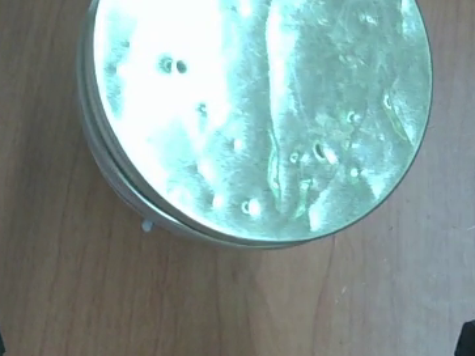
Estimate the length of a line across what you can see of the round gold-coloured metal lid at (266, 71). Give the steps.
True span ≈ 7.9 cm
Endpoints: (96, 112), (426, 33)
Apparent span = √((426 - 96)² + (112 - 33)²) = 339 px
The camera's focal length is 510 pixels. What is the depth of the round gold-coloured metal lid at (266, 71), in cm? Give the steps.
Depth = focal length × true span / apparent span = 510 × 7.9 / 339 = 11.9 cm
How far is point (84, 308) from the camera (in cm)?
18.6
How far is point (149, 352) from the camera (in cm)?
18.1
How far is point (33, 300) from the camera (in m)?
0.19
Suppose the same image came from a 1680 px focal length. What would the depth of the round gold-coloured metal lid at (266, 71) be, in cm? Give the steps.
Depth = focal length × true span / apparent span = 1680 × 7.9 / 339 = 39.2 cm
